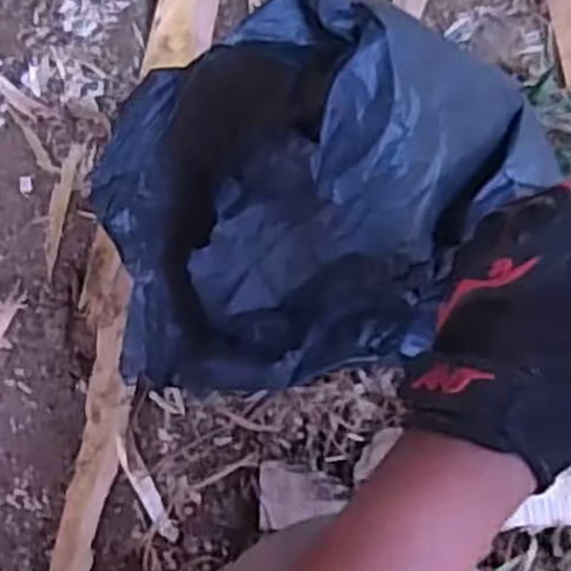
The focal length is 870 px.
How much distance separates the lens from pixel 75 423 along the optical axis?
24.33 inches

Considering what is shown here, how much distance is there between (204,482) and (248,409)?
5.9cm

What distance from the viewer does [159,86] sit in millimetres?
496

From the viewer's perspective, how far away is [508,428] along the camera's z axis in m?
0.32

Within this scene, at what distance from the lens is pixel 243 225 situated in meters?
0.54

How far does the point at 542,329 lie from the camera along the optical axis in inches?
13.27

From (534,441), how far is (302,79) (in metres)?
0.29

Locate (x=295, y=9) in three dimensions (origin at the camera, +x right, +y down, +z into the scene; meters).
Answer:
(0.004, -0.154, 0.505)

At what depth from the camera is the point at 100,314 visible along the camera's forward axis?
0.62 meters

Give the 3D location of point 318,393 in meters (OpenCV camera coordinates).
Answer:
(0.020, 0.073, 0.595)

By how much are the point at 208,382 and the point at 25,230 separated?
0.21 m

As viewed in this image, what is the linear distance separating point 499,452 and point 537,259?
75 mm

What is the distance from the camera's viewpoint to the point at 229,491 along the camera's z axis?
0.60 m

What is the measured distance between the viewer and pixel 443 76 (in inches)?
20.22

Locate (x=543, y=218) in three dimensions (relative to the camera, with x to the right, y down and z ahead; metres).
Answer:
(0.096, -0.025, 0.356)

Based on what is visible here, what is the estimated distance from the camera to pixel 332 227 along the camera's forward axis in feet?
1.64

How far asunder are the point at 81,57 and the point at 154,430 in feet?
1.04
